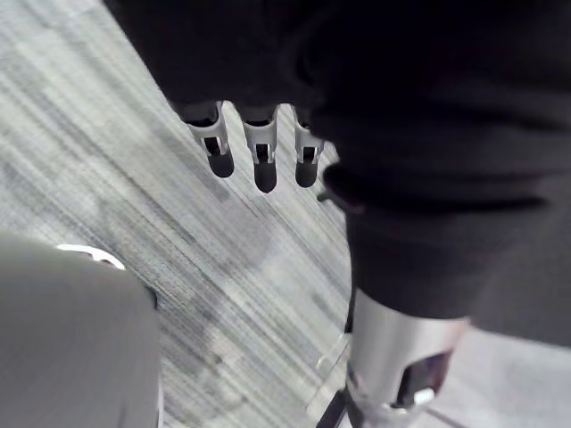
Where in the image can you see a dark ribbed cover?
420,204
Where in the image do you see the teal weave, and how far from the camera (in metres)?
Not in frame.
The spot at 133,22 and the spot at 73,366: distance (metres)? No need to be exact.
Approximately 0.14 m.
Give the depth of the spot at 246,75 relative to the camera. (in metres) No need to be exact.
Approximately 0.08 m.
